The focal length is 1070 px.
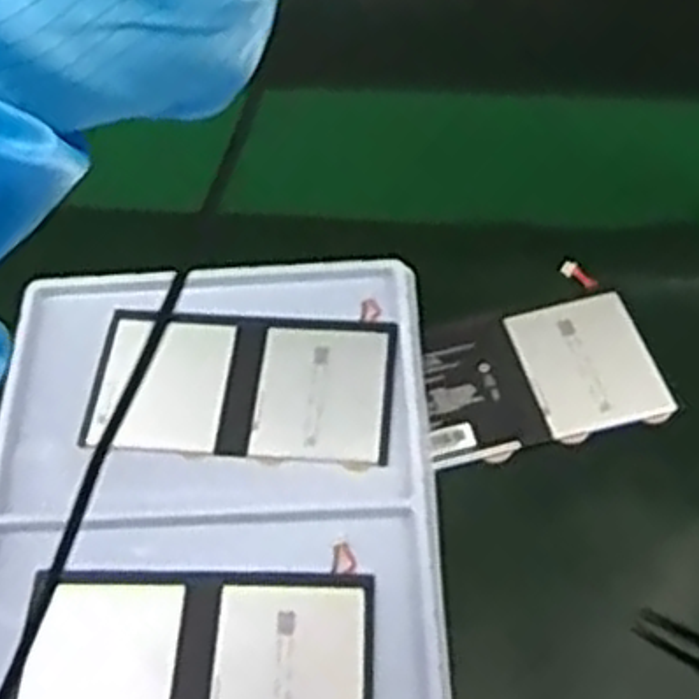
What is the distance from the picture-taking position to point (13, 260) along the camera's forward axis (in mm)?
665

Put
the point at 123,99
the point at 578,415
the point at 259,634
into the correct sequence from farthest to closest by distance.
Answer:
the point at 578,415 → the point at 259,634 → the point at 123,99

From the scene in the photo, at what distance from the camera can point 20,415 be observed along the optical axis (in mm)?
615

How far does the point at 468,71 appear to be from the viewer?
0.880 metres

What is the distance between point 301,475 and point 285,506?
20 mm

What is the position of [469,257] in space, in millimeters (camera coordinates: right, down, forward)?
(75, -59, 674)

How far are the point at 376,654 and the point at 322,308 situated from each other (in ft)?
0.668

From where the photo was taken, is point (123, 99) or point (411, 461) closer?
point (123, 99)

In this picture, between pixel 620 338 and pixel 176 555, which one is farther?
pixel 620 338

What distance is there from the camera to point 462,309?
0.650 meters

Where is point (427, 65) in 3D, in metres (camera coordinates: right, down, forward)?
(0.066, -0.242, 0.888)

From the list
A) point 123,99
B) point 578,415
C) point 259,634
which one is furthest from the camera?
point 578,415

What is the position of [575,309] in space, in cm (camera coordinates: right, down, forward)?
(13.6, -2.5, 65.3)

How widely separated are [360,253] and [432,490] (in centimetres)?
16.4

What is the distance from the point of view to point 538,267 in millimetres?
670

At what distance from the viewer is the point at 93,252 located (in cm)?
67.6

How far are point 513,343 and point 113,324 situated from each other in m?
0.242

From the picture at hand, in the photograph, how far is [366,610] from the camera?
0.555 metres

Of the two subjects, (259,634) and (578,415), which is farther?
(578,415)

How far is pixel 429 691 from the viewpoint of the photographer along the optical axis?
532 mm

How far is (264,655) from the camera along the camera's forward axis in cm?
54.2

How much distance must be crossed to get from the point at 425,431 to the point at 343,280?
111 millimetres

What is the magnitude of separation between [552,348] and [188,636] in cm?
26.0
